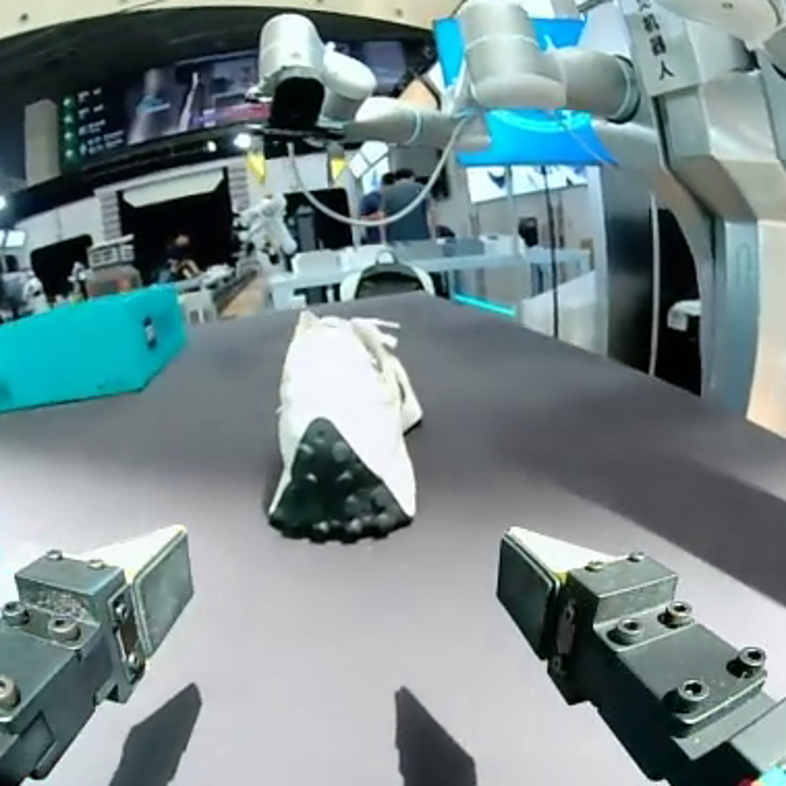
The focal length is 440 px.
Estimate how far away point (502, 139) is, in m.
1.43
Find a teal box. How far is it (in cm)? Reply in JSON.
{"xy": [100, 347], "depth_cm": 58.1}
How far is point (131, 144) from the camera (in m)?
4.83
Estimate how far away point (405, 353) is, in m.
0.65
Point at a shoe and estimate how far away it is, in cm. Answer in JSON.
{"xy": [349, 405], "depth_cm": 24.9}
